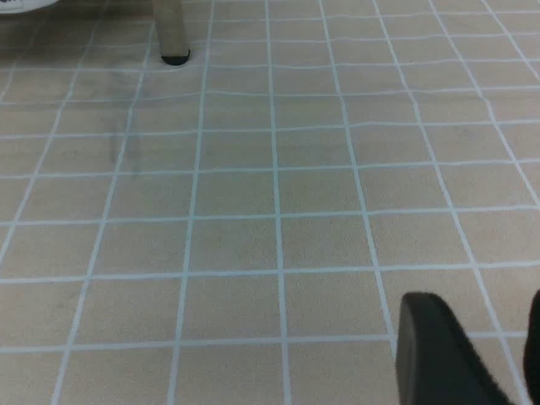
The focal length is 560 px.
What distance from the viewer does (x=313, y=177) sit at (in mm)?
335

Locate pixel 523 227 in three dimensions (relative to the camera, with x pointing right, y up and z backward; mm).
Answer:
(137, -14, -306)

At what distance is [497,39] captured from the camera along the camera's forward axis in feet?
1.477

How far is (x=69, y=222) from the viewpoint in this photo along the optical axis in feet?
1.011

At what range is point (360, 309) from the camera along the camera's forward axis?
26.9cm

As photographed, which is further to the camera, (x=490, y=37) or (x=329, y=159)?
(x=490, y=37)

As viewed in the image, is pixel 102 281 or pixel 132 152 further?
pixel 132 152

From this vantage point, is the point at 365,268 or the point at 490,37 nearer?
the point at 365,268

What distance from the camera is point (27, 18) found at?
1.560 ft

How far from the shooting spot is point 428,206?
1.045ft

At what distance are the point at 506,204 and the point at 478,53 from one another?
0.166 m

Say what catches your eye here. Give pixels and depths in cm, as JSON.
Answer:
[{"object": "shelf post", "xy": [168, 17], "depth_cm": 39.8}]

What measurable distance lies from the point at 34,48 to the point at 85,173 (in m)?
0.166

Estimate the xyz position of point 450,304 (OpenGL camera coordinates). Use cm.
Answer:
(8.7, -4.9, -27.1)

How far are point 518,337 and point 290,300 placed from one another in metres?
0.106

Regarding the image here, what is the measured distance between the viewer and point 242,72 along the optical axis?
0.417 meters

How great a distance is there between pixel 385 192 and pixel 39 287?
0.195 m

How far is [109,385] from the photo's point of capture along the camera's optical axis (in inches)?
9.48
